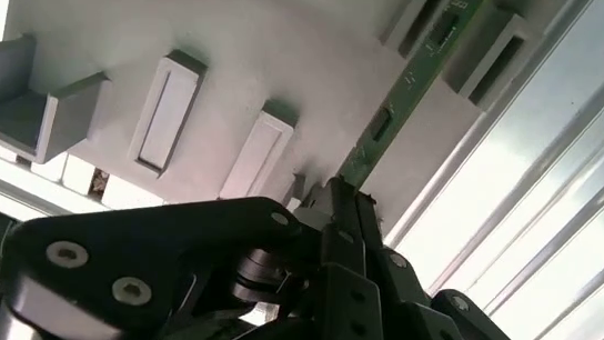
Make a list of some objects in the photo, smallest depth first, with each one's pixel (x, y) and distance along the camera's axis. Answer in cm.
- gray rectangular block: [493, 49]; 16.9 cm
- gray rectangular block: [178, 78]; 19.3 cm

